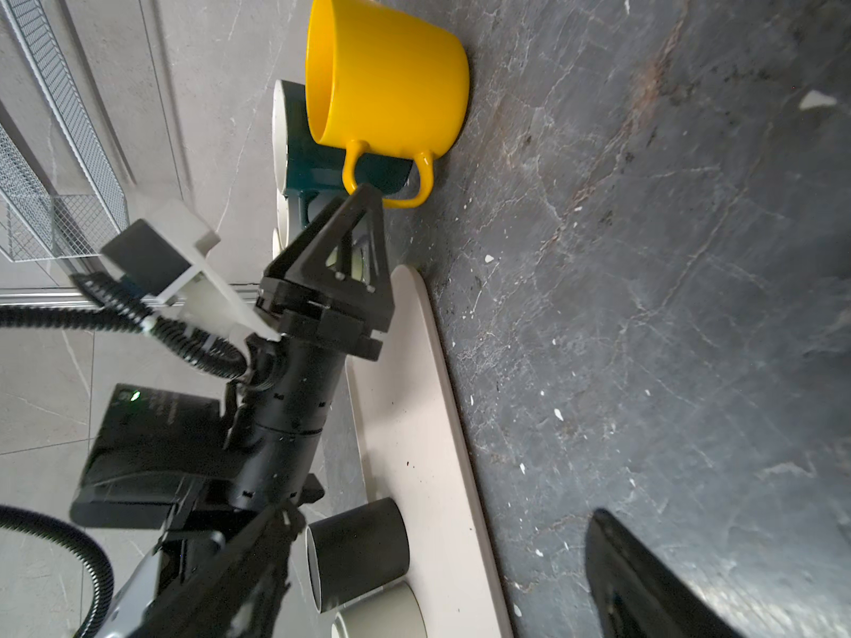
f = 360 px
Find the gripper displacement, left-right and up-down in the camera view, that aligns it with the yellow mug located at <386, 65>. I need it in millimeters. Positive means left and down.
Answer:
[26, -118]
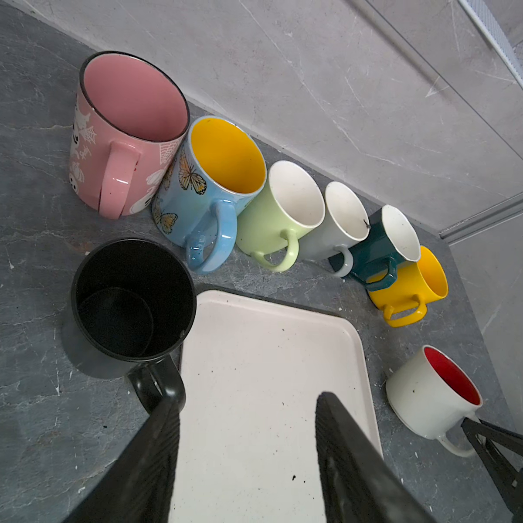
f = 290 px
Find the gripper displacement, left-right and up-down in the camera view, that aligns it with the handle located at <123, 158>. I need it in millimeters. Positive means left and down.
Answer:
[90, -46]
